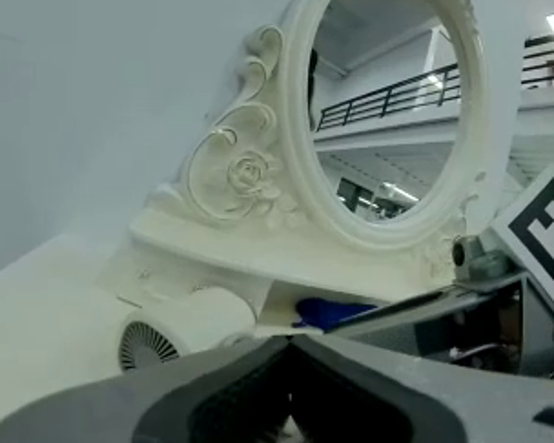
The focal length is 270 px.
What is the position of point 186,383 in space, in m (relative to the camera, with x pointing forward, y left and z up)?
(0.069, 0.025, -0.045)

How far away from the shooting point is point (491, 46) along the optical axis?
567 millimetres

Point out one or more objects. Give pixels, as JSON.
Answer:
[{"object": "hair dryer", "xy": [177, 334]}]

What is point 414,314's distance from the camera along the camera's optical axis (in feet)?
0.474

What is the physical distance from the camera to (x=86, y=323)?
0.750ft

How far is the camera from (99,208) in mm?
373

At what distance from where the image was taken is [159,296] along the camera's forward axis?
286 millimetres

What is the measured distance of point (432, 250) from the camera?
576mm

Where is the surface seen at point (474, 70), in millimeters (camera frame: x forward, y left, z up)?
(542, -498, 374)

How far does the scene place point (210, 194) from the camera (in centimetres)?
39.7

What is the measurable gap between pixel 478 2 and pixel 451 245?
0.676 meters

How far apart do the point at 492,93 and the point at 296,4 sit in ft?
1.964

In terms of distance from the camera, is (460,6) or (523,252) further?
(460,6)

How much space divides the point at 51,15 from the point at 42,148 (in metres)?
0.210

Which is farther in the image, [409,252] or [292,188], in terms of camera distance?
[409,252]

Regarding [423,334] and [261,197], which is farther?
[261,197]

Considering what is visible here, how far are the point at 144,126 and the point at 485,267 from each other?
432 mm

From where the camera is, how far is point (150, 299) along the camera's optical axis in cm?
28.4
